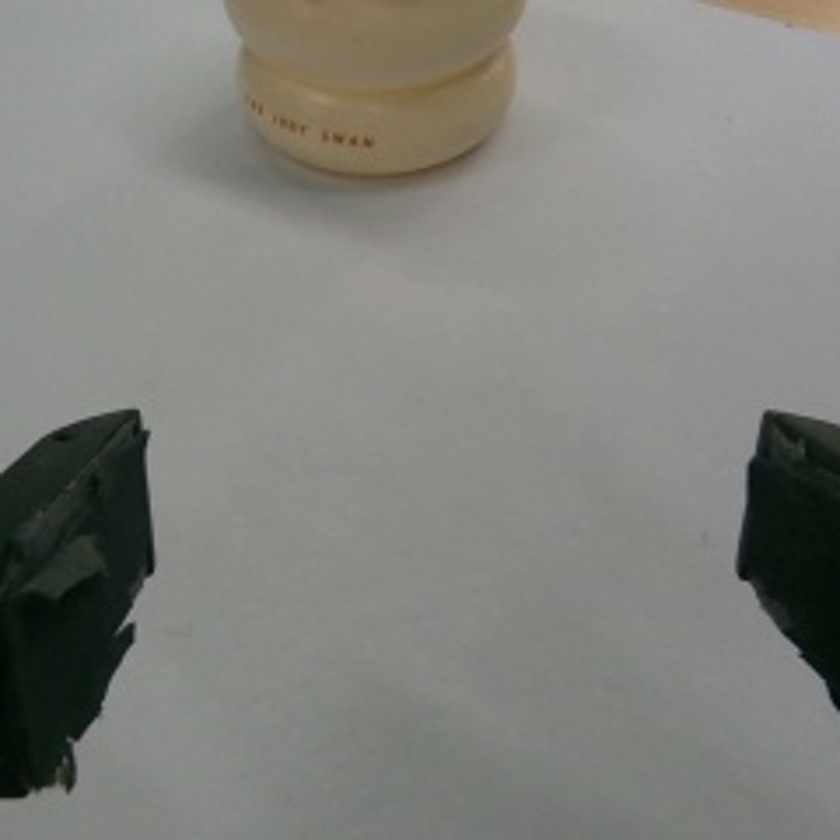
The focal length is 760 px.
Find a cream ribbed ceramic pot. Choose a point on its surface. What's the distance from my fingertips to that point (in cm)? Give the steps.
Where the fingertips would meet: pixel (433, 463), depth ≈ 11.2 cm
Cream ribbed ceramic pot: pixel (376, 78), depth ≈ 23.5 cm
Ahead = object depth − fingertip depth = 23.5 − 11.2 = 12.3 cm
Right of the fingertips ≈ -0.8 cm
Down from the fingertips ≈ -11.2 cm
Total distance = √(ahead² + right² + down²) = √(12.3² + (-0.8)² + (-11.2)²) = 16.7 cm
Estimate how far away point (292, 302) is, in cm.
23.6
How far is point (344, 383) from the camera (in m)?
0.216
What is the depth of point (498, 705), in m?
0.163
